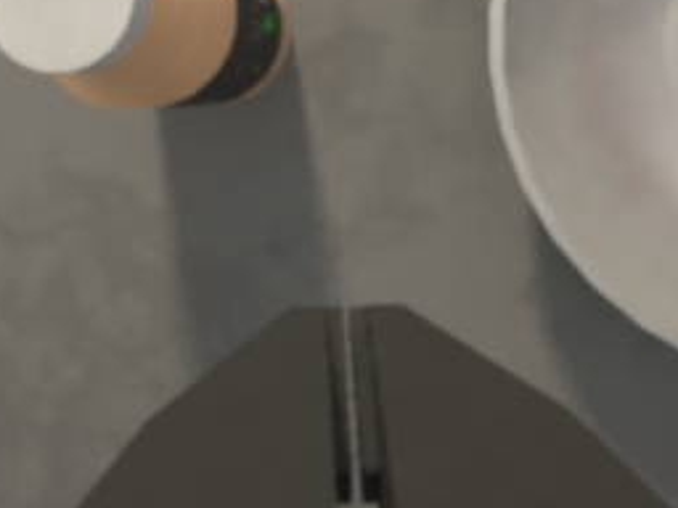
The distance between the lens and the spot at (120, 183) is 34.6 cm.
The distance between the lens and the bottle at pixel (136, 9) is 20.0 cm.
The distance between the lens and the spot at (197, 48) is 23.3 cm.
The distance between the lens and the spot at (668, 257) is 30.6 cm.
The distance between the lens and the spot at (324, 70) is 33.4 cm.
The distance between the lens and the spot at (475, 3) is 32.6 cm.
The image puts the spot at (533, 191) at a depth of 27.4 cm.
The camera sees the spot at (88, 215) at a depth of 34.9 cm.
